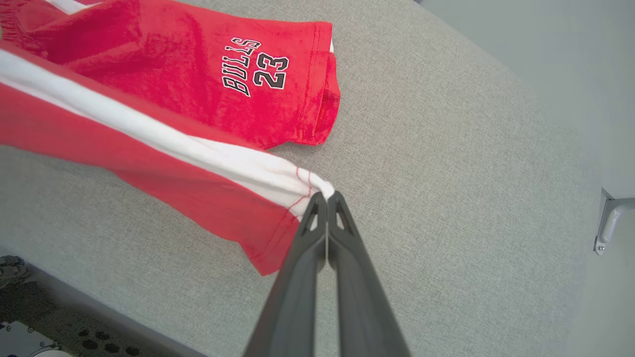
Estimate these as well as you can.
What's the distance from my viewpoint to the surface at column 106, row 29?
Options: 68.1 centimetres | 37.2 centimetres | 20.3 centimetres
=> 20.3 centimetres
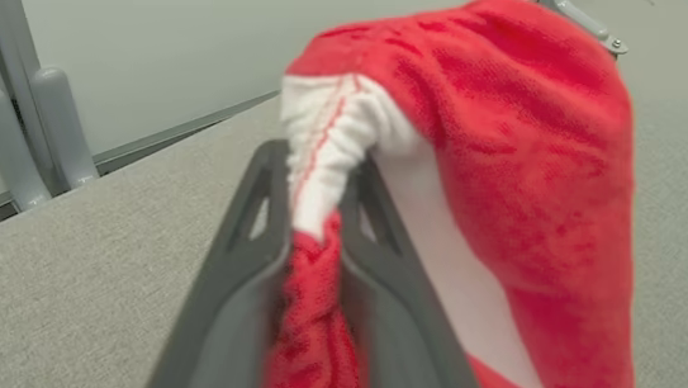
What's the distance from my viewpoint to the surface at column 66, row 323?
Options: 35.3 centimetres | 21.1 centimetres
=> 35.3 centimetres
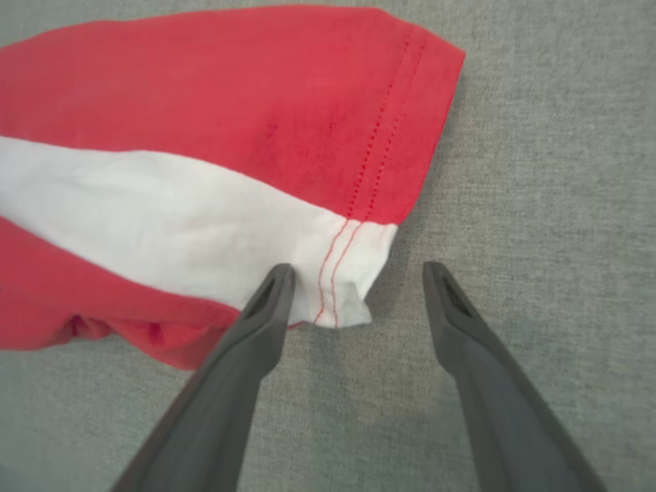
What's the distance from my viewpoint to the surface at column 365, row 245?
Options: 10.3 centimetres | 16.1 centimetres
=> 10.3 centimetres
